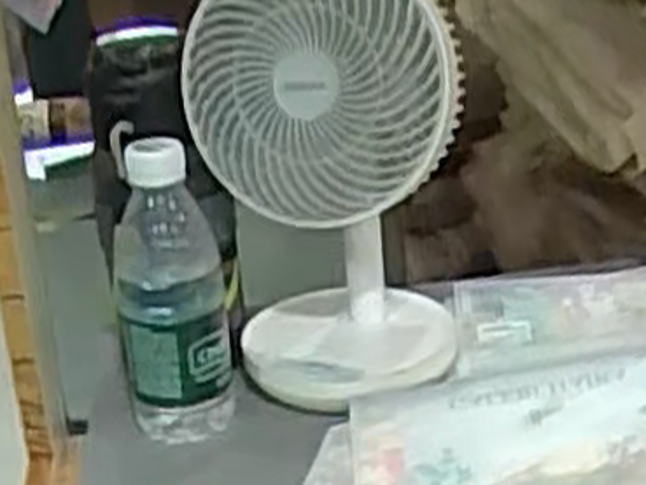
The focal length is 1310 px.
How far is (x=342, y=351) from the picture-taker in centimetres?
80.1

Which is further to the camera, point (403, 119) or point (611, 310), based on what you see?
point (611, 310)

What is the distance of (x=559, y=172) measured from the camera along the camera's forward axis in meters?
1.040

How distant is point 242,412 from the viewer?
30.94 inches

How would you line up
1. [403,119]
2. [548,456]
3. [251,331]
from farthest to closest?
[251,331]
[403,119]
[548,456]

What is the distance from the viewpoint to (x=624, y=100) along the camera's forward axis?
0.834m

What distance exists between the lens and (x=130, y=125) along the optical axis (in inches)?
30.06

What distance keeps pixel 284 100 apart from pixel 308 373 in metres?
0.177

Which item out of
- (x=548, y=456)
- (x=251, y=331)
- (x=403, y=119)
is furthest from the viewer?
(x=251, y=331)

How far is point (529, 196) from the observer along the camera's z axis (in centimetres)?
117.0

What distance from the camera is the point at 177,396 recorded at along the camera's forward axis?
2.491 feet

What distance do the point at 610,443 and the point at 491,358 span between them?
0.140m

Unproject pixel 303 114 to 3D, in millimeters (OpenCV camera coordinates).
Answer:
(-11, -72, 739)

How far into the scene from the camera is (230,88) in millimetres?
732

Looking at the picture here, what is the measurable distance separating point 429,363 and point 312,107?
0.169 m

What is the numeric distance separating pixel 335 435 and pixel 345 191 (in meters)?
0.137

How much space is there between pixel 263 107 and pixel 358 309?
164 millimetres

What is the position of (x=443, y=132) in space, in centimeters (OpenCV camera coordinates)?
(6.8, -6.2, 73.2)

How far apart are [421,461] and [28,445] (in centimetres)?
23.8

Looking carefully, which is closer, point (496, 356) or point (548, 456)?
point (548, 456)

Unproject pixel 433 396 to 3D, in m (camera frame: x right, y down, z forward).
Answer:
(0.061, 0.085, 0.720)

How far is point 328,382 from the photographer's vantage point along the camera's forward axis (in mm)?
776

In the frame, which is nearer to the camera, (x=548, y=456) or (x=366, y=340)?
(x=548, y=456)
